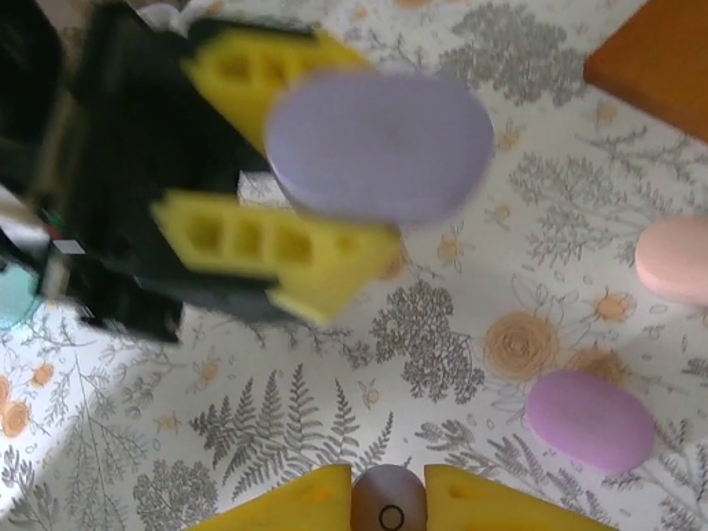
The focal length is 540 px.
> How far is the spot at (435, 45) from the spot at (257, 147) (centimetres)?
About 29.3 cm.
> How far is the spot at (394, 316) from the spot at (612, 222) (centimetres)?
About 14.1 cm.
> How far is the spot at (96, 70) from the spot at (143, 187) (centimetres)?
About 3.8 cm.
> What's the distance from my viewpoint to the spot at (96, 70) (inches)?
6.6 in.
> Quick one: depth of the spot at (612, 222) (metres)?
Roughly 0.306 m.
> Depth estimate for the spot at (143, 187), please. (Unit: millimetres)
I'd estimate 166 mm.
